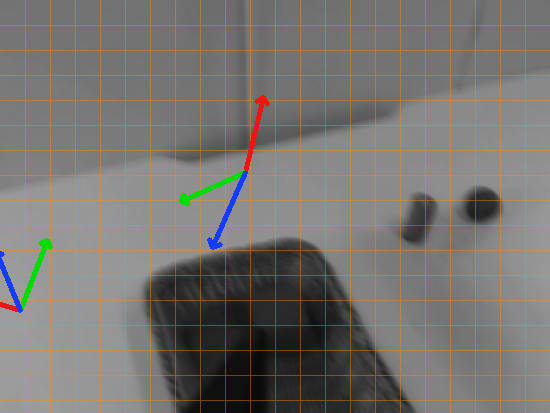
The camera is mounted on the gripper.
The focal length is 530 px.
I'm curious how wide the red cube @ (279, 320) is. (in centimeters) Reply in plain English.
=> Looks like 5.1 centimeters.
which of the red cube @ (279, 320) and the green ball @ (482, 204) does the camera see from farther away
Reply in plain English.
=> The green ball is more distant.
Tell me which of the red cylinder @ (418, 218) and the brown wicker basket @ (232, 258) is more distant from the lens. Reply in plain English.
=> The red cylinder, it's more distant.
